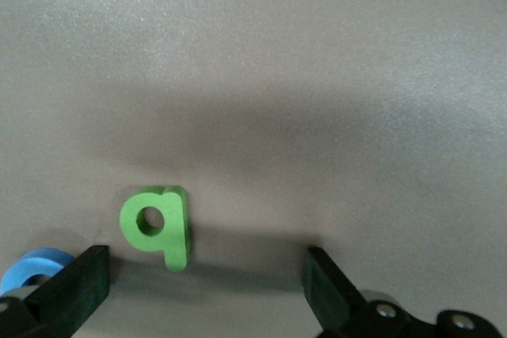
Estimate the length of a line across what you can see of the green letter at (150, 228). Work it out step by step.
Physical size ~ 2.4 cm
Edge pixels: (121, 228), (187, 228)
Size in the image = 187 - 121 = 66 px
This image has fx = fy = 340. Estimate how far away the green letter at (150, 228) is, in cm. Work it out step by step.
Distance from the camera = focal length * physical size / size in the image = 340 * 2.4 / 66 = 12.4 cm
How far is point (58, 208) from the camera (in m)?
0.130
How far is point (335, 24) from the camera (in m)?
0.121
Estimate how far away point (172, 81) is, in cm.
12.3
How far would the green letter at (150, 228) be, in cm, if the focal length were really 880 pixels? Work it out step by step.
Distance from the camera = focal length * physical size / size in the image = 880 * 2.4 / 66 = 32.0 cm
